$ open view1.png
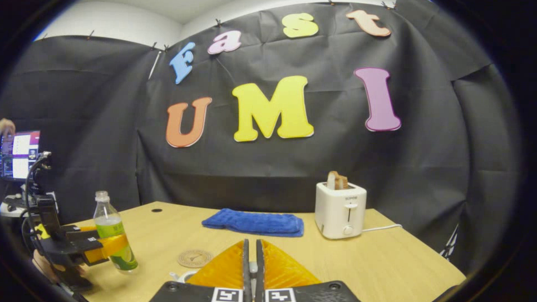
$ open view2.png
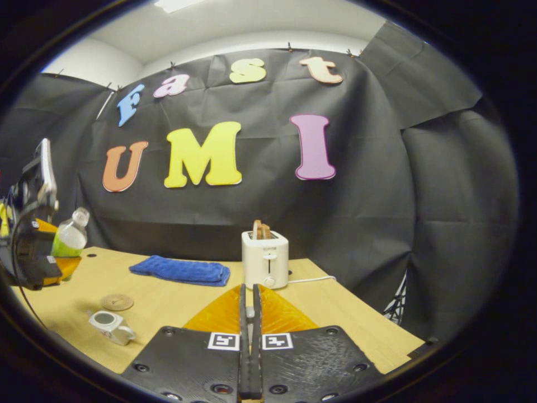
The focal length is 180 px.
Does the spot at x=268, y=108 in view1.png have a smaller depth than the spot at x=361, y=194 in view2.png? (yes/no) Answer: No.
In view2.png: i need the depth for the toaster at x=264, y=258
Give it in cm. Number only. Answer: 44.9
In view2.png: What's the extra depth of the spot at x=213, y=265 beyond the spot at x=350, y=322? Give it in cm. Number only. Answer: 34.5
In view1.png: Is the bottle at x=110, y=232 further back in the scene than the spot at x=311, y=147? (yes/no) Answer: No.
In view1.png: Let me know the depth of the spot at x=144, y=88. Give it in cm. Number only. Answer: 101.5
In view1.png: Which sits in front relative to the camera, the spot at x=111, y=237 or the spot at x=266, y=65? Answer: spot at x=111, y=237
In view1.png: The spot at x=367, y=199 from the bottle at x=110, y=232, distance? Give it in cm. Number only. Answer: 83.2
